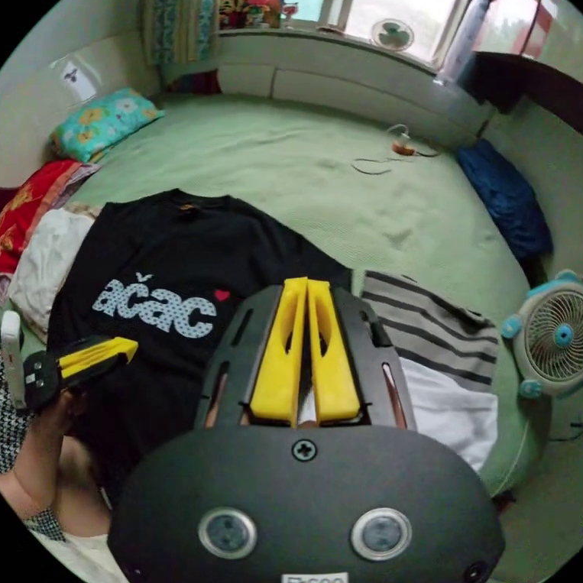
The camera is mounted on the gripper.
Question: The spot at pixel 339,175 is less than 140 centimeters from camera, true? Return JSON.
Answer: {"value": true}

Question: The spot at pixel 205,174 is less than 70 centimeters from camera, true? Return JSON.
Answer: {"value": true}

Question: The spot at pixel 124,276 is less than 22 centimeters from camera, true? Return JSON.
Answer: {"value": false}

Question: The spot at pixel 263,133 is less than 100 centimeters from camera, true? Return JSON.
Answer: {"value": true}

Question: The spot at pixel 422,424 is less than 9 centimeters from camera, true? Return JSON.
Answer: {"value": false}

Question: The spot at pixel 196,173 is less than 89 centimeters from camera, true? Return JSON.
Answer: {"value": true}

